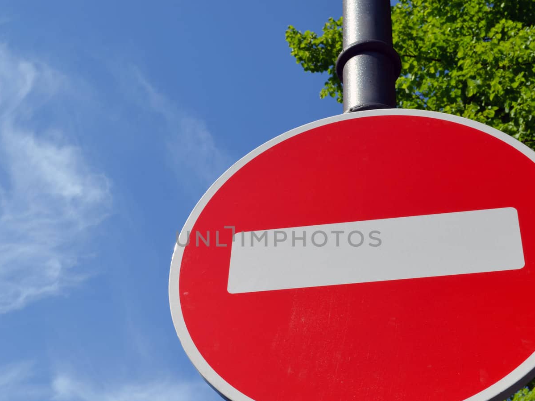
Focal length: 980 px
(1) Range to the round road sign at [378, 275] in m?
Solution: In this image, the depth of the round road sign at [378, 275] is roughly 1.4 meters.
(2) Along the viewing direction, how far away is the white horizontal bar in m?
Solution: From where the picture was taken, the white horizontal bar is about 1.4 meters away.
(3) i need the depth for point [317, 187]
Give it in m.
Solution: Point [317, 187] appears at a camera distance of 1.5 meters.
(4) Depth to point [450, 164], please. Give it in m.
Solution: From the look of it, point [450, 164] is 1.5 meters from the camera.
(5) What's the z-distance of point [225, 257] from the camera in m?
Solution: The z-distance from the camera to point [225, 257] is 1.5 meters.
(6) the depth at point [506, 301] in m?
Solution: From the look of it, point [506, 301] is 1.3 meters from the camera.
